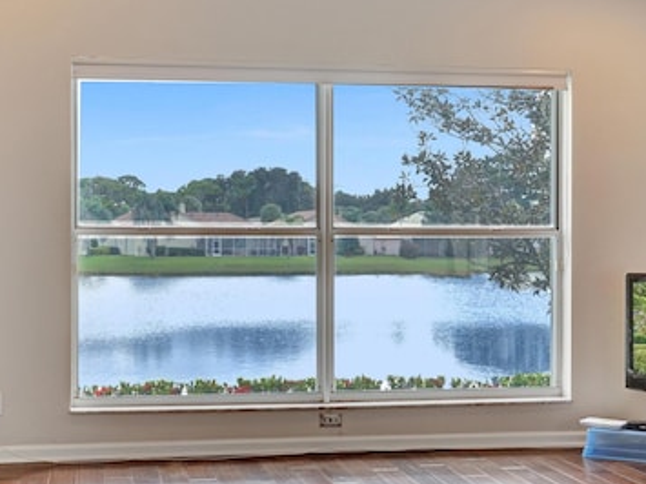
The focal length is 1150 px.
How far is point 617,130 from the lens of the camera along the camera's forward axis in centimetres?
630

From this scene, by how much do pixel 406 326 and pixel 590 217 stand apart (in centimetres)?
117

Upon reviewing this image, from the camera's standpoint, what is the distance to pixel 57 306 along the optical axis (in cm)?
578

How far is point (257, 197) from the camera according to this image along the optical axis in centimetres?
606

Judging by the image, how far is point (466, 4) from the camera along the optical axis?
20.2 feet

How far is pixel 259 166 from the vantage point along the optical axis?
6072 millimetres

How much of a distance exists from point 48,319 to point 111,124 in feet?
3.45

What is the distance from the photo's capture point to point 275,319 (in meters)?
6.07

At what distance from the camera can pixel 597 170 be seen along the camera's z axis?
628 centimetres

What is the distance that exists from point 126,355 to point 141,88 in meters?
1.39

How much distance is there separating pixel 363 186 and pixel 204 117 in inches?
36.4

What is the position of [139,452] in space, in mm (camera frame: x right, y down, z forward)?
(-937, 1071, 5829)

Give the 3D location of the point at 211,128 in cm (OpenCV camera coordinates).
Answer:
(-59, -60, 603)

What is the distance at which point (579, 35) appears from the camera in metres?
6.27

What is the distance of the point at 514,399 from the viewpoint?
245 inches

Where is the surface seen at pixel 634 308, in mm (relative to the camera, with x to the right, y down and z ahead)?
(1636, 349, 6057)

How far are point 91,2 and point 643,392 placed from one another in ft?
11.7

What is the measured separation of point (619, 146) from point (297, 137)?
1771mm
